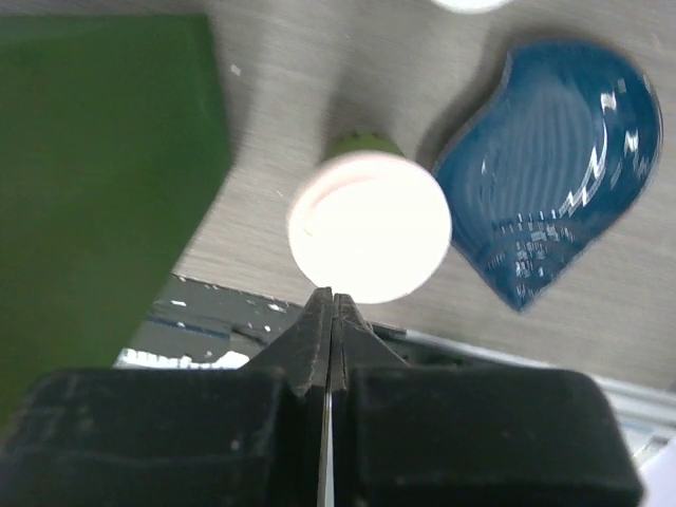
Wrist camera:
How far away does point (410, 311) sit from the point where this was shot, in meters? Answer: 0.403 m
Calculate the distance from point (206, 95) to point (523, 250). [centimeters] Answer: 27.2 cm
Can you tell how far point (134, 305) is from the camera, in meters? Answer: 0.176 m
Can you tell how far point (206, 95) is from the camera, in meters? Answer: 0.267 m
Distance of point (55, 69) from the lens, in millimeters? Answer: 131 mm
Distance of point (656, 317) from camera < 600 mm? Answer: Yes
